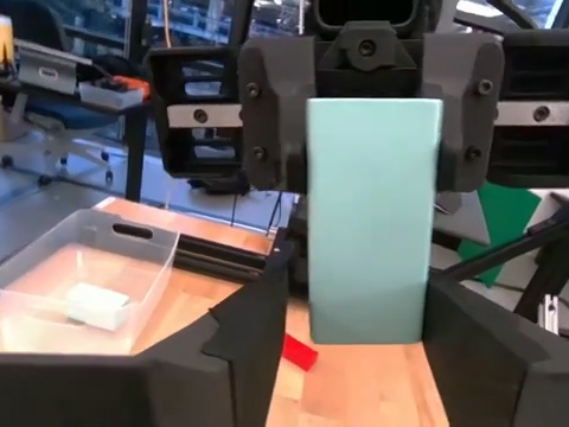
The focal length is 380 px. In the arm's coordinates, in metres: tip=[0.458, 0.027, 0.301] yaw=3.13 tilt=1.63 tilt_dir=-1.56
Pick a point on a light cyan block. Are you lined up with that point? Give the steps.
Light cyan block: at (368, 220)
Where the gripper would land if it went straight down: (353, 283)
Gap right in the image ≈ -0.003 m
Gap up in the image ≈ -0.006 m, ignoring height (the point only appears above the landing spot because of the viewpoint)
Image right, in the arm's axes = (cos(yaw), sin(yaw)) = (cos(3.13), sin(3.13)) = (-1.000, 0.012)
Image up, in the arm's axes = (-sin(yaw), cos(yaw)) = (-0.012, -1.000)
Move = gap right × image right + gap up × image up = -0.003 × (-1.000, 0.012) + (-0.006) × (-0.012, -1.000) = (0.003, 0.006) m
Goal = tip + move = (0.458, 0.027) + (0.003, 0.006) = (0.461, 0.033) m
Distance to move = √(0.003² + 0.006²) = 0.007 m
Lined up (within 0.02 m)? 0.007 < 0.02, so yes
